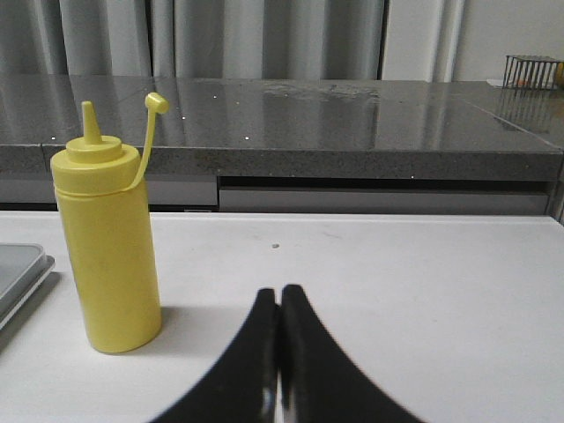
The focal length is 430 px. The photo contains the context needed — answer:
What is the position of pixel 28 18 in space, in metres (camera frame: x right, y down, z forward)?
(-0.645, -0.469, 1.125)

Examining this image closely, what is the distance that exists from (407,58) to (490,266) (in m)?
0.80

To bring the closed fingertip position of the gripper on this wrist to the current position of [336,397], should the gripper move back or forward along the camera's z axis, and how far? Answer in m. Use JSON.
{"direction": "back", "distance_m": 0.050}

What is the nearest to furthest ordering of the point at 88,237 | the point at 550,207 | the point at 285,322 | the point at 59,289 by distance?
the point at 285,322 < the point at 88,237 < the point at 59,289 < the point at 550,207

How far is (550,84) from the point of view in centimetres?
108.7

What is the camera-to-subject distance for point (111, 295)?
338 millimetres

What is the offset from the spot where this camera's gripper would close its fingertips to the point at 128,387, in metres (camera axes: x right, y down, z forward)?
(-0.117, 0.109, 0.215)

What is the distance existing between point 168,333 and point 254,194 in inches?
10.60

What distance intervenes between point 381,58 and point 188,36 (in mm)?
508

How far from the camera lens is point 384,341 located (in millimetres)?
381

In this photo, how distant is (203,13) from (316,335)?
45.78 inches

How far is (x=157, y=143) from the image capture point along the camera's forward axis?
0.59m

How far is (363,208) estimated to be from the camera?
0.62 m

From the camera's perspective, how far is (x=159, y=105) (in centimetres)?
25.5

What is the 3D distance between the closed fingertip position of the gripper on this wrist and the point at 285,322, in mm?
25

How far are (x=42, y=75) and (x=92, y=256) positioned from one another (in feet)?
3.25

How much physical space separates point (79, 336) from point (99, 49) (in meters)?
0.98

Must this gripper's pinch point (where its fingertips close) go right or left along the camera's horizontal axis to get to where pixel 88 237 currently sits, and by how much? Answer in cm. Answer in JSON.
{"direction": "left", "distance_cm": 14.0}

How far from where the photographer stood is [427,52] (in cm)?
114.1

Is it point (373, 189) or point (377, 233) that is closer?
point (377, 233)

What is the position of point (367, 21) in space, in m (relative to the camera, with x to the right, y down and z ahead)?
(0.228, -0.461, 1.122)

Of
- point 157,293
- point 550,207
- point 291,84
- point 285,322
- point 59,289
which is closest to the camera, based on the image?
point 285,322

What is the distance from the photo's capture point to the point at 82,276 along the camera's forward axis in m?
0.33

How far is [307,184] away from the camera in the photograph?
2.034ft

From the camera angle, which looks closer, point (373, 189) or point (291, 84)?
point (373, 189)

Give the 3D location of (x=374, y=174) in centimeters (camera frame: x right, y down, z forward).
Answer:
(12.9, -3.6, 58.3)
